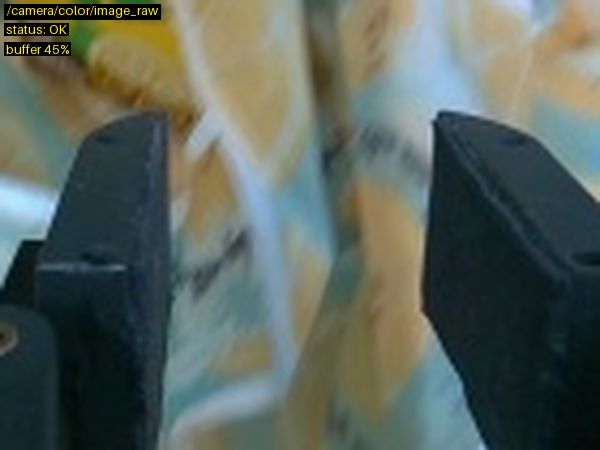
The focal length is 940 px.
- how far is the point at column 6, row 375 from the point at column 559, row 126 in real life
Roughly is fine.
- 18 centimetres
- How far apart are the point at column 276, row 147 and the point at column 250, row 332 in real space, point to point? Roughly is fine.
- 3 centimetres
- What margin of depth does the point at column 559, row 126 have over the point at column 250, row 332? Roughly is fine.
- 6 centimetres
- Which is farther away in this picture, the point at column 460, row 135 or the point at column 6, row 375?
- the point at column 460, row 135
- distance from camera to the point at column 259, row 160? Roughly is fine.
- 17 centimetres
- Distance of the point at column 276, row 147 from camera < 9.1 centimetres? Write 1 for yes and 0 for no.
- 0
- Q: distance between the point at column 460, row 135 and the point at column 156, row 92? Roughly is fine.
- 15 centimetres
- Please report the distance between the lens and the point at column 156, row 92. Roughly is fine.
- 23 centimetres
